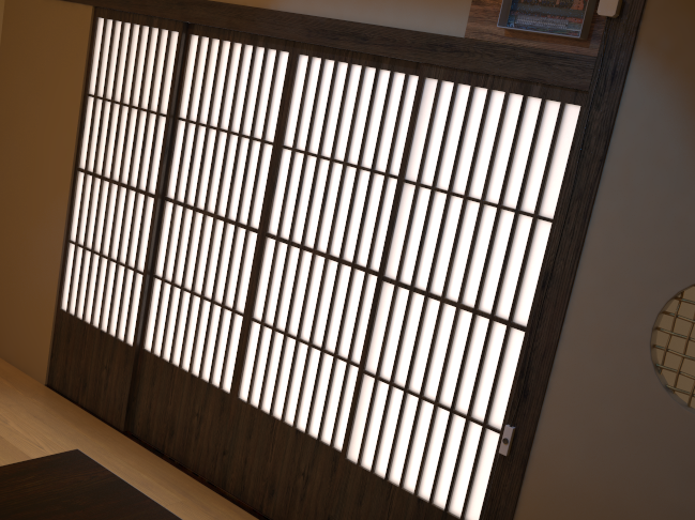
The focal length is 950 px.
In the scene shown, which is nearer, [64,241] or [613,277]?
[613,277]

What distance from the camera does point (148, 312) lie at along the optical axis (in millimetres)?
4537

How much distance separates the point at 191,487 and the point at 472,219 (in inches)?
84.4

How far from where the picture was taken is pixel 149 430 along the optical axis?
15.0 feet

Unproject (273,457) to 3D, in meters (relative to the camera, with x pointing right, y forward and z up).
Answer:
(-0.32, 4.06, -0.85)

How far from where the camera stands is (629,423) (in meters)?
3.03

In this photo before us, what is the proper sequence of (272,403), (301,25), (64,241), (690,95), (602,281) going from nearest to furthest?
(690,95) → (602,281) → (301,25) → (272,403) → (64,241)

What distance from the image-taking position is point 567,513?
125 inches

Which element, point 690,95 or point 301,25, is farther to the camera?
point 301,25

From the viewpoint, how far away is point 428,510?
3530 mm

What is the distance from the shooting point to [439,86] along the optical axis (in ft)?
11.3

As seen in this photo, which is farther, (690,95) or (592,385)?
(592,385)

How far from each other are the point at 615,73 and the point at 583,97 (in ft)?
0.43

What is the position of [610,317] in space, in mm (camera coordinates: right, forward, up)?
(831, 3056, -182)

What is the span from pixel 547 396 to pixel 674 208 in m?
0.74

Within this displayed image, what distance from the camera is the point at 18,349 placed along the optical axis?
5.17 meters

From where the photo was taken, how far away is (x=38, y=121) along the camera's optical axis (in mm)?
4961

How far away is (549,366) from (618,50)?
103 cm

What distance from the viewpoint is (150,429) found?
456 cm

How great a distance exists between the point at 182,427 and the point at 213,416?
226mm

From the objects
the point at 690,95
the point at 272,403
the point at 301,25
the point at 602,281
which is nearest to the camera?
the point at 690,95

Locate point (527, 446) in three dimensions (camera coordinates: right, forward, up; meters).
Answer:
(0.61, 3.24, -0.63)

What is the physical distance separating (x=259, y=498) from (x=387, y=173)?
1.55 m
